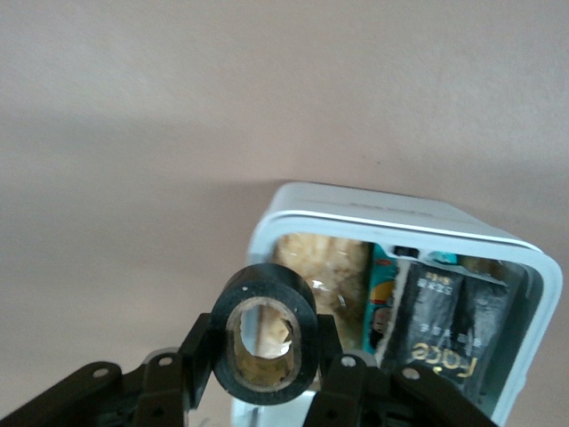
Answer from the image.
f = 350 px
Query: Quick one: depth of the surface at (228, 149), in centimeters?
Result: Approximately 26.8 centimeters.
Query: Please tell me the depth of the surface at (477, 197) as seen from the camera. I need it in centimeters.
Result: The surface at (477, 197) sits about 26.8 centimeters away.
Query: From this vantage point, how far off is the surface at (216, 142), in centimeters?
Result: The surface at (216, 142) sits about 26.7 centimeters away.
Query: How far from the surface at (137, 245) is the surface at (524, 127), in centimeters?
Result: ~31.9 centimeters
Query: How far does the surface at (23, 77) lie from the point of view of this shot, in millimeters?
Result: Depth: 261 millimeters.
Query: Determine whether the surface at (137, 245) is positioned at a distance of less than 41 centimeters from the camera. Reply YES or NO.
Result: YES
